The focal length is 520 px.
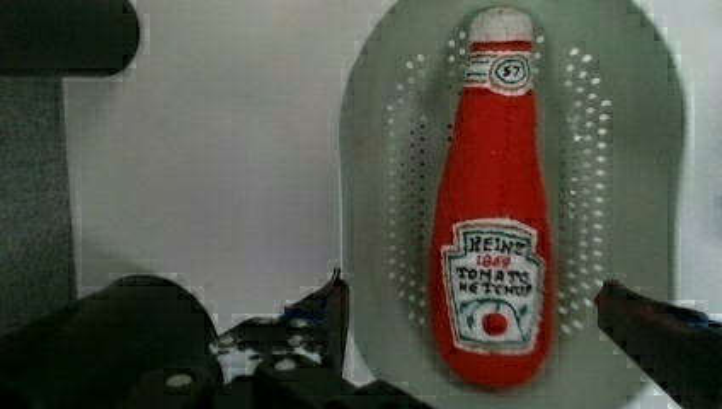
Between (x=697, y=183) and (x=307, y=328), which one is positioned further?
(x=697, y=183)

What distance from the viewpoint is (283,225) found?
0.333 metres

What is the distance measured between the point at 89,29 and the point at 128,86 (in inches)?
1.51

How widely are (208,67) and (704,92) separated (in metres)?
0.309

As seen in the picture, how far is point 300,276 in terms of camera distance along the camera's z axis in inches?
13.10

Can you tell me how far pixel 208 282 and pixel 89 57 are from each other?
149mm

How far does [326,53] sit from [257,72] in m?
0.045

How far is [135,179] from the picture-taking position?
0.327 metres

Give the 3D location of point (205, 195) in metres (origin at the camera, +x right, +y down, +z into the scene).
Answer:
(-0.103, -0.002, 0.331)

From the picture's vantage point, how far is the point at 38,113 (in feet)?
1.038

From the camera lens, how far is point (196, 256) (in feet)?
1.074

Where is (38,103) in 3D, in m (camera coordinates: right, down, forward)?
(-0.199, -0.058, 0.317)

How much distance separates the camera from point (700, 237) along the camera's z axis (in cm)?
33.1

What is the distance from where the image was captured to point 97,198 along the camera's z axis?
32.1cm

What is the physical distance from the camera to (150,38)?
12.84 inches

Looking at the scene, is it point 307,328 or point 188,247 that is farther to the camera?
point 188,247

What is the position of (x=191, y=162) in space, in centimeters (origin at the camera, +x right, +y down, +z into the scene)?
(-11.2, -2.3, 33.2)

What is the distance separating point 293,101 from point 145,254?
132mm

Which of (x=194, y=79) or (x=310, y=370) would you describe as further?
(x=194, y=79)

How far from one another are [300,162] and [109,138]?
0.118 metres

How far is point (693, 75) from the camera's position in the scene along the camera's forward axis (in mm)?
325
